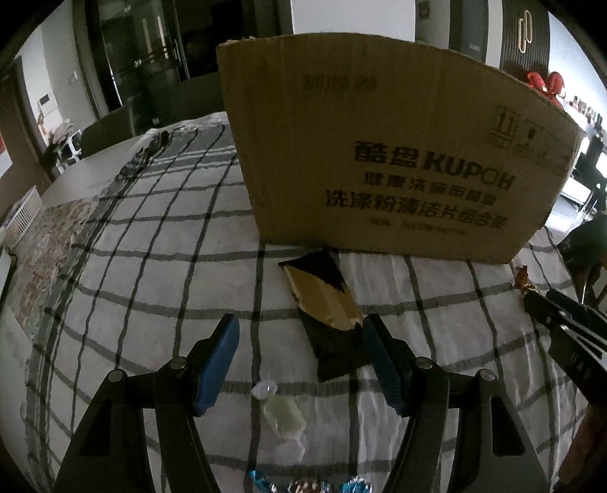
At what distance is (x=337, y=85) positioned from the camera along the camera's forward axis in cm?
8.0

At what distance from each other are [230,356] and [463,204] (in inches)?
6.15

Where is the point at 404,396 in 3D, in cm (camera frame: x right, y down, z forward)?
(3.5, 4.6, 6.2)

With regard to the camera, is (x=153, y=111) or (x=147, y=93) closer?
(x=147, y=93)

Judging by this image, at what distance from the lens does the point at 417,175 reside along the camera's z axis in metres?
0.11

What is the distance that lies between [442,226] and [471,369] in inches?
4.01

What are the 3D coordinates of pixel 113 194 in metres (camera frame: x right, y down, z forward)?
(-0.312, -0.106, 0.285)

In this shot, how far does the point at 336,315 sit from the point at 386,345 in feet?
0.17

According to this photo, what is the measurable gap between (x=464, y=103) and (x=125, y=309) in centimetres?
27.0

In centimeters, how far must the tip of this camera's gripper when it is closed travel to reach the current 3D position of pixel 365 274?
6.3

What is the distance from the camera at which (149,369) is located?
0.418 ft

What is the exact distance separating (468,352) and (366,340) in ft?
0.29

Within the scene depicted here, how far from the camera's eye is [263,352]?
136 millimetres

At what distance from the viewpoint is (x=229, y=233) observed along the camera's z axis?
201mm

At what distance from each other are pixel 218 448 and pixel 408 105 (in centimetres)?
20.6

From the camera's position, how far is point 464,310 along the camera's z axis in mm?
139

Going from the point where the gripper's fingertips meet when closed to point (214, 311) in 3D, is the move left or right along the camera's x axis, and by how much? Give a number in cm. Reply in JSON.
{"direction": "left", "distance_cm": 6.1}

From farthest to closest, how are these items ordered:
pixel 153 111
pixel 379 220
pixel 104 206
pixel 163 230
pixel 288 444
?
pixel 153 111
pixel 104 206
pixel 163 230
pixel 379 220
pixel 288 444

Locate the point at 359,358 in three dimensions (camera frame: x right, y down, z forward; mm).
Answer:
(34, 58, 123)

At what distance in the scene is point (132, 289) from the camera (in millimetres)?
170

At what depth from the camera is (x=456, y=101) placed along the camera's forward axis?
70mm

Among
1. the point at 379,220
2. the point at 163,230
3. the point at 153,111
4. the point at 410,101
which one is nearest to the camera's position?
the point at 410,101

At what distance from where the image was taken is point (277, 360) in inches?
5.23

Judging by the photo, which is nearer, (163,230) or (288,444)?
(288,444)

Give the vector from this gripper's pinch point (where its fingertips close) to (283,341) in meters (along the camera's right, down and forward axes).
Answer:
(-0.010, 0.018, 0.009)

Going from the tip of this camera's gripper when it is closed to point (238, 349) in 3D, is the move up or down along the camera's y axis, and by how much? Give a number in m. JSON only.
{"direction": "down", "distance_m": 0.024}

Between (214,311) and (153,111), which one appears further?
(153,111)
